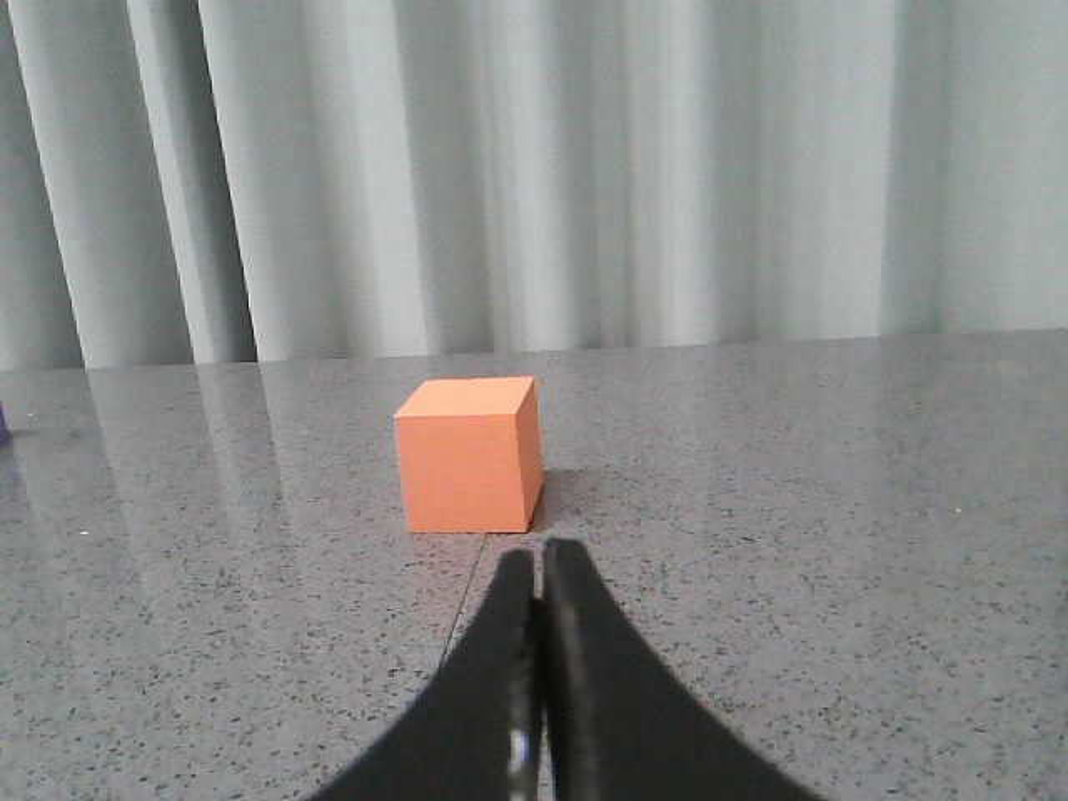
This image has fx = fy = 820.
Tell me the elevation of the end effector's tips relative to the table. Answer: around 4.8 in
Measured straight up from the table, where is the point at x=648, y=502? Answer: around 0.0 in
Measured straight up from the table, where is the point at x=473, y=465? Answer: around 1.4 in
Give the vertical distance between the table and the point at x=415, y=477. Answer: around 1.1 in
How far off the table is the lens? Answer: around 7.3 in
